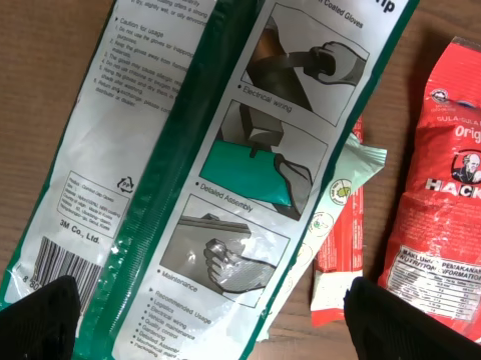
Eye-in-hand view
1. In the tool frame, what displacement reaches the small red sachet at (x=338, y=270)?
right 73 millimetres, down 54 millimetres, forward 72 millimetres
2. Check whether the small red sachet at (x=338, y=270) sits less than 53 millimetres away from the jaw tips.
no
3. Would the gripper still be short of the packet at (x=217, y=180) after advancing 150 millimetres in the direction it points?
no
